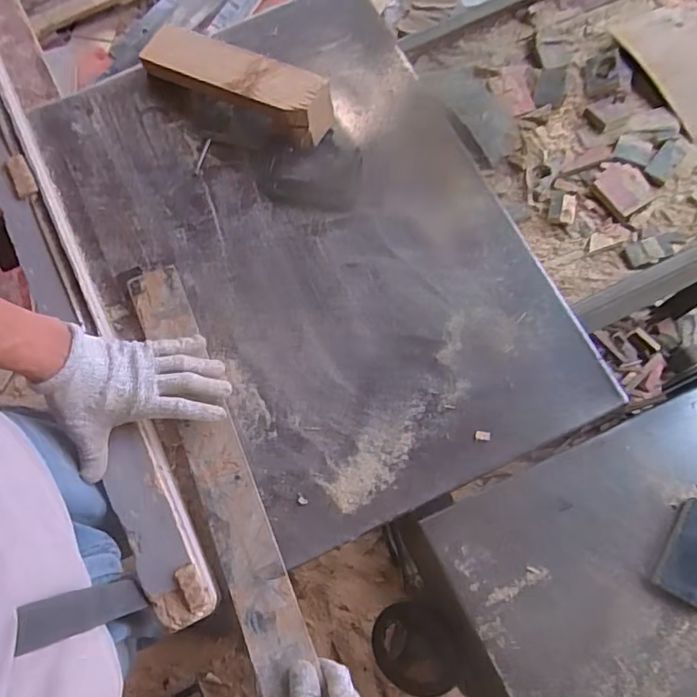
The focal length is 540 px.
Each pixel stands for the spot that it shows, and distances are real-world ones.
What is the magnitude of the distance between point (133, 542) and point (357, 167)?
55.2 centimetres

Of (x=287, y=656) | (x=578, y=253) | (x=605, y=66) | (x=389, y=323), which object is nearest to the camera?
(x=287, y=656)

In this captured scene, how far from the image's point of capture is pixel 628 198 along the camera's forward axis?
0.799m

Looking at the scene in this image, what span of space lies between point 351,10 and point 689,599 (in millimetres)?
869

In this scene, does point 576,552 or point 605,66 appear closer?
point 576,552

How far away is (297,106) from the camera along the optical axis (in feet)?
2.386

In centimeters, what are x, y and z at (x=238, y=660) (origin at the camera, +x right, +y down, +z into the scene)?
(-26.1, 74.0, 117.4)

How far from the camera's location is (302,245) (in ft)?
2.381

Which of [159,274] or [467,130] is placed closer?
[159,274]

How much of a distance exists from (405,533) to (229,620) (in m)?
0.678

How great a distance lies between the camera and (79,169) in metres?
0.782

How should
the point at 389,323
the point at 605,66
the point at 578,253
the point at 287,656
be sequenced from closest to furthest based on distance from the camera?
the point at 287,656, the point at 389,323, the point at 578,253, the point at 605,66

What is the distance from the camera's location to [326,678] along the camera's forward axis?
47.4 centimetres

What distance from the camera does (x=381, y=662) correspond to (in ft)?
2.241

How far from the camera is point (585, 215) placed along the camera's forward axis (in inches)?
31.25

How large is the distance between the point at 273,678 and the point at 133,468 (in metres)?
0.259

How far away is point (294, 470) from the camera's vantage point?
61.1 centimetres

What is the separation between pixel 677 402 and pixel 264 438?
0.470 metres

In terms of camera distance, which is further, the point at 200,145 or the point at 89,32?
the point at 89,32

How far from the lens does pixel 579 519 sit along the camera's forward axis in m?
0.586

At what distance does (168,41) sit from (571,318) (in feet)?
2.159

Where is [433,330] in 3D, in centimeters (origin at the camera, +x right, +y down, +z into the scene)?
(10.1, -1.7, 67.3)

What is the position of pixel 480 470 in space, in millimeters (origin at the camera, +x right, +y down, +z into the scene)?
(149, 142, 609)
